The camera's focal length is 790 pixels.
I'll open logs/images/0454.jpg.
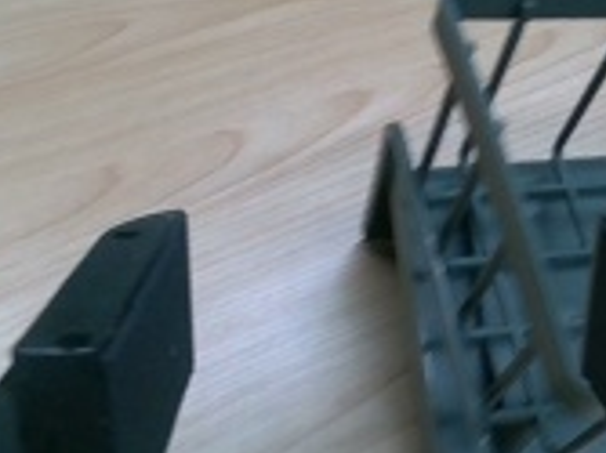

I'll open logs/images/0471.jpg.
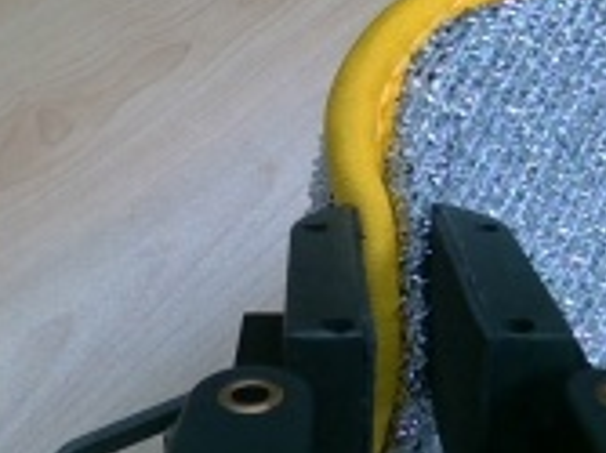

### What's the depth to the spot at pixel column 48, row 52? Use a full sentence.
The distance from the camera to the spot at pixel column 48, row 52 is 27.8 cm.

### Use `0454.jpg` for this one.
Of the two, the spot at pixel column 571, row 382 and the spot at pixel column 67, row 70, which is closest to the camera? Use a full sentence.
Between the spot at pixel column 571, row 382 and the spot at pixel column 67, row 70, the one closer to the camera is the spot at pixel column 571, row 382.

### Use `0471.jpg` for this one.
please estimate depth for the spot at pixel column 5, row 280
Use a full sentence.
The spot at pixel column 5, row 280 appears at a camera distance of 23.8 cm.

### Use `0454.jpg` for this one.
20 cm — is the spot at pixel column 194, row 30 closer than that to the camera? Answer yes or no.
No

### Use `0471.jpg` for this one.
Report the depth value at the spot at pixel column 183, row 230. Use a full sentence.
From the look of it, the spot at pixel column 183, row 230 is 25.4 cm from the camera.

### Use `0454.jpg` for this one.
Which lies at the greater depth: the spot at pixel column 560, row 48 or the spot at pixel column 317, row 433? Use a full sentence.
Checking the spot at pixel column 560, row 48 against the spot at pixel column 317, row 433, the farther from the camera turns out to be the spot at pixel column 560, row 48.

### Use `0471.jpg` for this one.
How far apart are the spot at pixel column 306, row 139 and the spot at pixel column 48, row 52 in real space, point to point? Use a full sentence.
Between the spot at pixel column 306, row 139 and the spot at pixel column 48, row 52, the distance is 9.5 cm.

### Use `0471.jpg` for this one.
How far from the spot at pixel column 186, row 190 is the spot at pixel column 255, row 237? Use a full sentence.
The 3D distance between the spot at pixel column 255, row 237 and the spot at pixel column 186, row 190 comes to 2.8 cm.

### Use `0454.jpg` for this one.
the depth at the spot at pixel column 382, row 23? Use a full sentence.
From the lens, the spot at pixel column 382, row 23 is about 30.2 cm away.

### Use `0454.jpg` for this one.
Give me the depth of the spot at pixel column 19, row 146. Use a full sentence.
The spot at pixel column 19, row 146 lies at roughly 25.6 cm from the camera.

